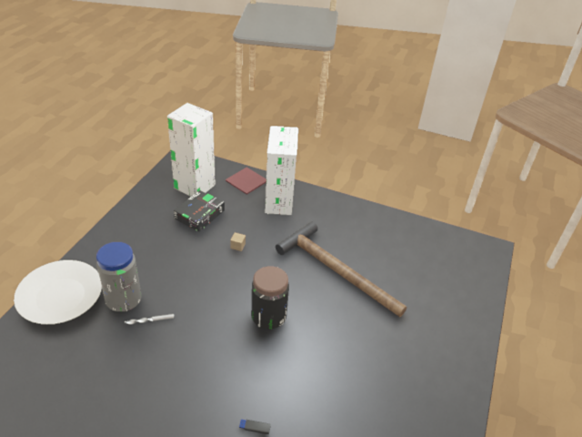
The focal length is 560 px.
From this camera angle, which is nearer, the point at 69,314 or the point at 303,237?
the point at 69,314

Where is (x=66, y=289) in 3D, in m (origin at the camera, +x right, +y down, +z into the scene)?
(-0.446, 0.142, 1.107)

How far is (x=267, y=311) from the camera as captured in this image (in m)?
1.032

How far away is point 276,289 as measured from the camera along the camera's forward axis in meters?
1.004

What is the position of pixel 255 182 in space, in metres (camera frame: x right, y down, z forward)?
(-0.089, -0.089, 1.400)

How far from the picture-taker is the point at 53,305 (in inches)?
42.36

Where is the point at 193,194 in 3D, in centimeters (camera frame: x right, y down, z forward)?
(-23.4, -5.8, 134.3)

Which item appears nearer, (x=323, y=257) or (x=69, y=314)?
(x=69, y=314)

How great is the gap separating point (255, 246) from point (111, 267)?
1.131 ft

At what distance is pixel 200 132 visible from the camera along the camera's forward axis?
49.01 inches

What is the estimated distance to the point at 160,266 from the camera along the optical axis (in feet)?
3.858

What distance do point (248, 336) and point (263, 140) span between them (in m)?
1.689

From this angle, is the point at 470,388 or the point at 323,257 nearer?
the point at 470,388

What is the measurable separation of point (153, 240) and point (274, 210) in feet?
0.936

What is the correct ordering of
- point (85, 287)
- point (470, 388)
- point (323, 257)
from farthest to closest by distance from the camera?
1. point (323, 257)
2. point (85, 287)
3. point (470, 388)

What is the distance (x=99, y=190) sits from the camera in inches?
90.42

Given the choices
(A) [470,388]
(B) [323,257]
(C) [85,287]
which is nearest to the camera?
(A) [470,388]

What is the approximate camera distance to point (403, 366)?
1.030m

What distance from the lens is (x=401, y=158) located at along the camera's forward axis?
8.509 feet

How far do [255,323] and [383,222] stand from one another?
42.4cm

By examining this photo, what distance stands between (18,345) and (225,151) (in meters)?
1.649

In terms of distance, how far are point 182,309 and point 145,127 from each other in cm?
175.8

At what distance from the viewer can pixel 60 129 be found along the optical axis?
102.83 inches
